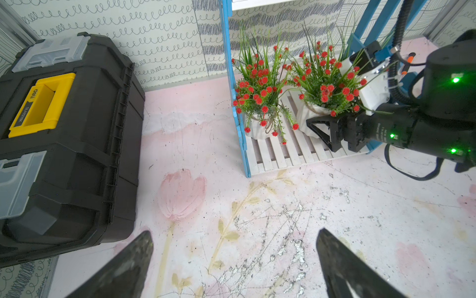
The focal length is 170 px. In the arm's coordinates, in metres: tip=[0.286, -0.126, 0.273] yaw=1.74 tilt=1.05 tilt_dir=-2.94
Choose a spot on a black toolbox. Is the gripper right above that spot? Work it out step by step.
Black toolbox: at (70, 210)
Where the gripper would land: (244, 255)
Gap right in the image: about -0.219 m
Gap up in the image: about 0.042 m
Image right, in the arm's axes = (cos(yaw), sin(yaw)) = (cos(1.74), sin(1.74)) = (-0.168, 0.986)
Image up, in the arm's axes = (-sin(yaw), cos(yaw)) = (-0.986, -0.168)
Move = gap right * image right + gap up * image up = -0.219 * (-0.168, 0.986) + 0.042 * (-0.986, -0.168) = (-0.005, -0.223) m
Target = tip + move = (0.286, -0.126) + (-0.005, -0.223) = (0.281, -0.349) m
Length of the move = sqrt((-0.005)^2 + (-0.223)^2) = 0.223 m
Lined up (within 0.02 m)? 0.223 >= 0.02, so no
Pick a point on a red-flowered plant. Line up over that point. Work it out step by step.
Red-flowered plant: at (260, 86)
Where the gripper would land: (244, 255)
Gap right in the image: about 0.037 m
Gap up in the image: about 0.211 m
Image right, in the arm's axes = (cos(yaw), sin(yaw)) = (cos(1.74), sin(1.74)) = (-0.168, 0.986)
Image up, in the arm's axes = (-sin(yaw), cos(yaw)) = (-0.986, -0.168)
Move = gap right * image right + gap up * image up = 0.037 * (-0.168, 0.986) + 0.211 * (-0.986, -0.168) = (-0.214, 0.001) m
Target = tip + move = (0.286, -0.126) + (-0.214, 0.001) = (0.072, -0.125) m
Length of the move = sqrt((-0.214)^2 + 0.001^2) = 0.214 m
Lined up to begin with (within 0.02 m)? 0.214 >= 0.02, so no
